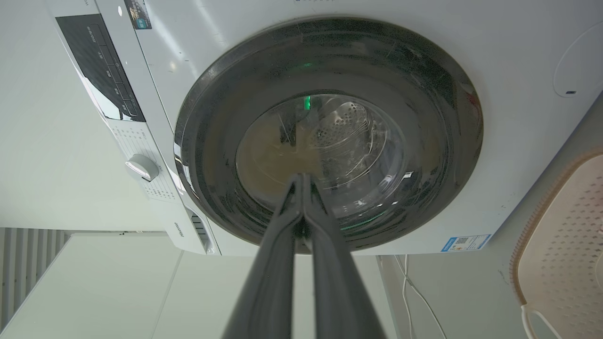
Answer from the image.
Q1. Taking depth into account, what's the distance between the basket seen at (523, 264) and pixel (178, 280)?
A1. around 1477 millimetres

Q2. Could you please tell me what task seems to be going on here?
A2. Possibly doing laundry

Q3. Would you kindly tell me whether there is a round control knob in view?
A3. Yes, there is a round control knob on the front of the white machine.

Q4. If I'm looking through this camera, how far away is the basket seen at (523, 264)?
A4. around 383 millimetres

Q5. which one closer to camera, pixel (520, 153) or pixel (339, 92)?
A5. pixel (339, 92)

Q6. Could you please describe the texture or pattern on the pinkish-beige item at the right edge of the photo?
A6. It is covered in a pattern of small holes.

